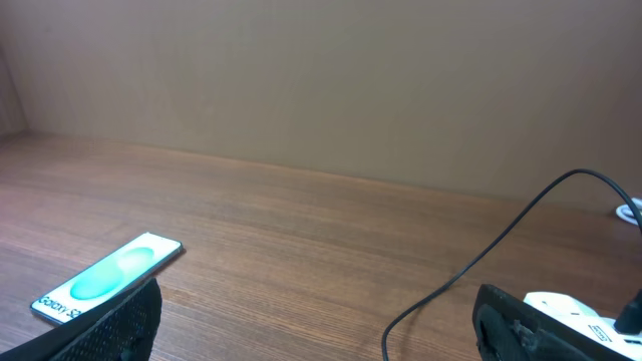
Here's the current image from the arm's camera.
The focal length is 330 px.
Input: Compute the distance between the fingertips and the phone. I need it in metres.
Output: 0.357 m
